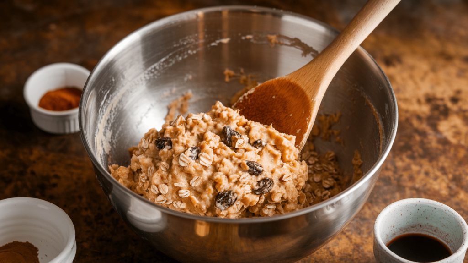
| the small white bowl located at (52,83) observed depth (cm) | 66.8 |
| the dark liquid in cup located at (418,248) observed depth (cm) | 52.5 |
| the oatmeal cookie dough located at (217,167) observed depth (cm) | 50.4 |
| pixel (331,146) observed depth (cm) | 60.0 |
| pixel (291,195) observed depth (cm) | 51.7 |
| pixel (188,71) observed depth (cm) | 61.9 |
